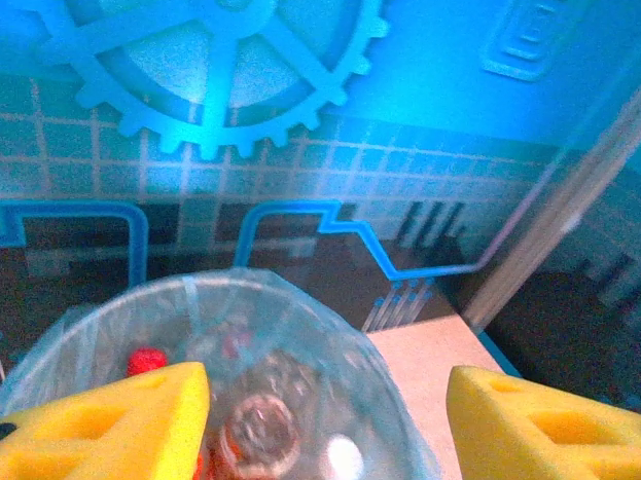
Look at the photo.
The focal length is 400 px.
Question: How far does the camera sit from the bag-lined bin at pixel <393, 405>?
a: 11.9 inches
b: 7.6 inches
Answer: a

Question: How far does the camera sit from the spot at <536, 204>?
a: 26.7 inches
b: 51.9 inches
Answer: a

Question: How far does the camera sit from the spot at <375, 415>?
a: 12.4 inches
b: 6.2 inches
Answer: a

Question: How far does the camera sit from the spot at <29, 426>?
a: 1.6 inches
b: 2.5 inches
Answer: b

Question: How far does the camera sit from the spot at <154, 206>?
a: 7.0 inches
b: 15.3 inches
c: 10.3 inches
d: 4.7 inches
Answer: b

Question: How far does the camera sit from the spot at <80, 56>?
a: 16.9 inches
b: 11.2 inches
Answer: b

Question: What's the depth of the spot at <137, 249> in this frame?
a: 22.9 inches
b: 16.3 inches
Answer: b

